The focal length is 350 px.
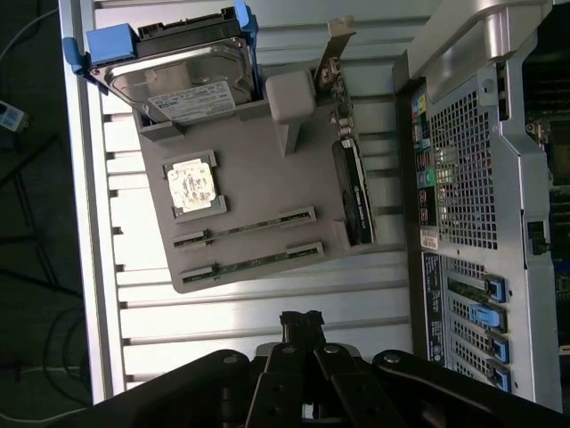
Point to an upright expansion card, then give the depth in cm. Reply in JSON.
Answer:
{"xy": [354, 192], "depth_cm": 29.2}

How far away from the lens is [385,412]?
0.247 ft

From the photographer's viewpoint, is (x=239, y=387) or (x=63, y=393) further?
(x=63, y=393)

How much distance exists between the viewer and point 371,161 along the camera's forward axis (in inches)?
14.69

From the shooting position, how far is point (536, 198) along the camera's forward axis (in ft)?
0.672

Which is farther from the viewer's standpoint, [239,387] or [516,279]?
[516,279]

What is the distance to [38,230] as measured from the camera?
1191 mm

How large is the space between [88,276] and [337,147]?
29.1cm

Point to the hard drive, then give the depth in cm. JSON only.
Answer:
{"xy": [174, 75], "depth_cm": 23.8}

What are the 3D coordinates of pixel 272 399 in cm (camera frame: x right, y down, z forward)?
(-0.3, 4.1, 8.0)

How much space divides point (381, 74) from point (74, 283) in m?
1.220

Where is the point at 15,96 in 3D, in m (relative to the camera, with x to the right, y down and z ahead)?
(-0.937, -0.425, 1.210)

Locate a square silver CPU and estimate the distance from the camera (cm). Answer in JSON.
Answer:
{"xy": [191, 184], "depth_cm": 34.9}

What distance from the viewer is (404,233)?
0.362 metres

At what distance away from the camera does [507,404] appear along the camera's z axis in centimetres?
7.9

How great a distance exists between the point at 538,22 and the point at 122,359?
0.453 m

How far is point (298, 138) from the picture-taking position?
14.23 inches

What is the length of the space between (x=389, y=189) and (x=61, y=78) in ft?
4.244

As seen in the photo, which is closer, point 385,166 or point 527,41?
point 527,41

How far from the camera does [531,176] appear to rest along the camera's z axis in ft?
0.670
